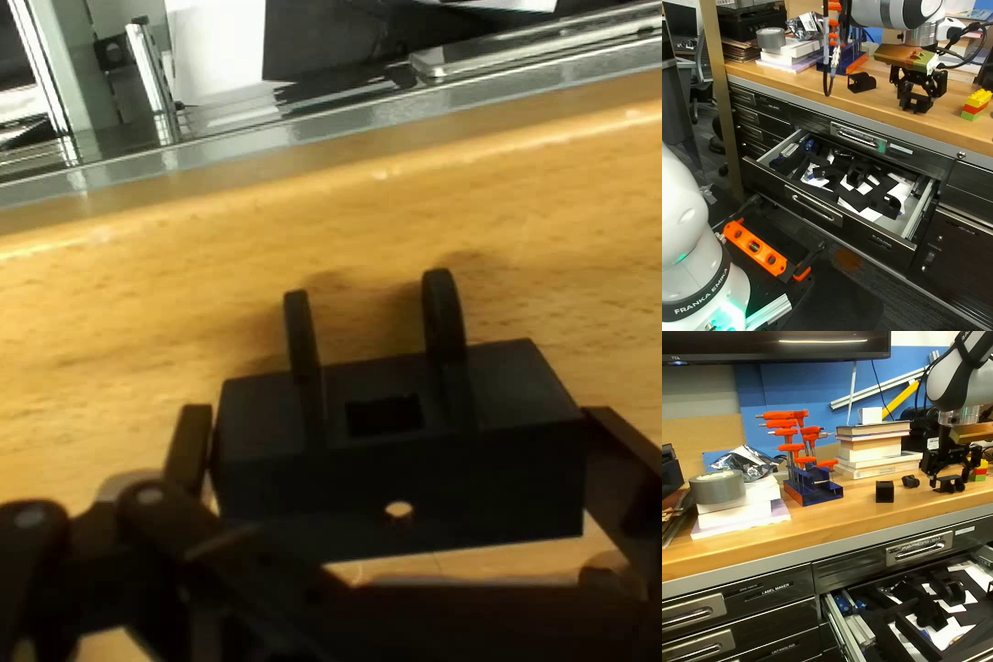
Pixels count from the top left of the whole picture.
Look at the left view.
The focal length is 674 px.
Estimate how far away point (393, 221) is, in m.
0.15
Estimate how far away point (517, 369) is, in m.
0.15
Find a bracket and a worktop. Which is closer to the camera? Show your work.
Bracket: at (397, 462), depth ≈ 13.2 cm
Worktop: at (24, 368), depth ≈ 17.1 cm
Depths: 13.2 < 17.1
Answer: bracket
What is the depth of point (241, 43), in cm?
35.3
